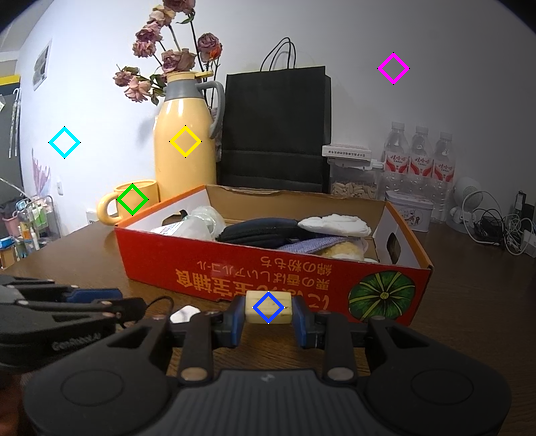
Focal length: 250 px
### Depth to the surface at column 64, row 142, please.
roughly 100.6 cm

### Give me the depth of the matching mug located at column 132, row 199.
roughly 43.5 cm

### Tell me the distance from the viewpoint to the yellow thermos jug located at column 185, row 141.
roughly 45.2 cm

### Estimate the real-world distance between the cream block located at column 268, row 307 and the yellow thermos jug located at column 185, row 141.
roughly 43.2 cm

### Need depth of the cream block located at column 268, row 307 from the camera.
roughly 13.3 cm

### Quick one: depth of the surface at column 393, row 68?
roughly 44.9 cm

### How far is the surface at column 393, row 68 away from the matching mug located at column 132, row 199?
roughly 67.2 cm

